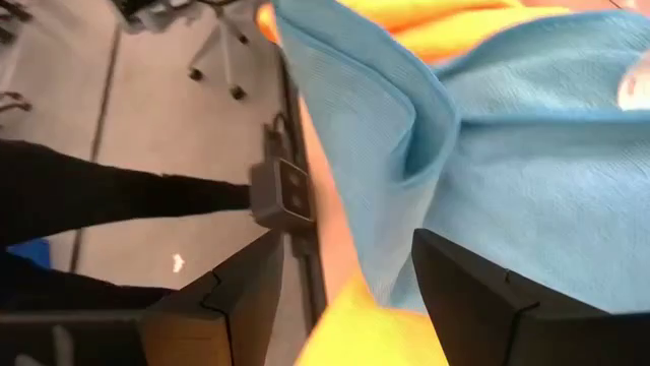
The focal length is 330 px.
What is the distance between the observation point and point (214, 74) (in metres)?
1.764

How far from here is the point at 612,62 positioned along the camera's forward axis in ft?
0.515

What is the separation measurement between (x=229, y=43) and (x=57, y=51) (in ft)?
7.274

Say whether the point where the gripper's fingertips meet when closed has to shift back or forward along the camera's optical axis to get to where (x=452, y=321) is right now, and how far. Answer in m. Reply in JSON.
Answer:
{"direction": "back", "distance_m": 0.028}

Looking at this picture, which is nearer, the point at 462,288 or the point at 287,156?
the point at 462,288

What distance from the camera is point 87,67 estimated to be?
2506 mm

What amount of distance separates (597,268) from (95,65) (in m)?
3.092

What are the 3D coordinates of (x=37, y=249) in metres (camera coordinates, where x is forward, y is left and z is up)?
(1.951, 1.711, -0.383)

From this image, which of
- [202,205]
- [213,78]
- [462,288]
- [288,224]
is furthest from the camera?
[213,78]

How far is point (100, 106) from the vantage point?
7.288ft

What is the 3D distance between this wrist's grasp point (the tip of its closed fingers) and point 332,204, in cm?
15.3

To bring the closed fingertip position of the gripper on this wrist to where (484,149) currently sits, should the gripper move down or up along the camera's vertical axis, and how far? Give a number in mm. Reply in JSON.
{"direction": "up", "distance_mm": 37}

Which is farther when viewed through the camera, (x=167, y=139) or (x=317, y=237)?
(x=167, y=139)

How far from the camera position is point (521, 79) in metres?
0.168

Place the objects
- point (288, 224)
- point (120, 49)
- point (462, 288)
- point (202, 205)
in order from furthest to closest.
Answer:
point (120, 49) > point (202, 205) > point (288, 224) > point (462, 288)

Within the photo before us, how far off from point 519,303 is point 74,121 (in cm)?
292.0

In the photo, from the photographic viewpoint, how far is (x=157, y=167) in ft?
5.661

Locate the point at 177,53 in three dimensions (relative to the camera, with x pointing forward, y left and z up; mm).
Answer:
(1996, 886, 809)

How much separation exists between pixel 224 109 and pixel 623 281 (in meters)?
1.668

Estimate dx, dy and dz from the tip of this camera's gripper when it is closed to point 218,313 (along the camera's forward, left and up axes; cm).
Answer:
(-5.3, 2.8, -0.4)

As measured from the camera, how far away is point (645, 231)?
0.141 m

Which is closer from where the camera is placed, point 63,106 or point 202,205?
point 202,205

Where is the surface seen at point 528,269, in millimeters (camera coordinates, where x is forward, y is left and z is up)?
(157, -100, -41)

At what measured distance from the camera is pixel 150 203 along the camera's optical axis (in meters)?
0.805

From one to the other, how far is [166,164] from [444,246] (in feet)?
5.996

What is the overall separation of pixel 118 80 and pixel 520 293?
2.692 meters

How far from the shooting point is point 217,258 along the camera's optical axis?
136.0 centimetres
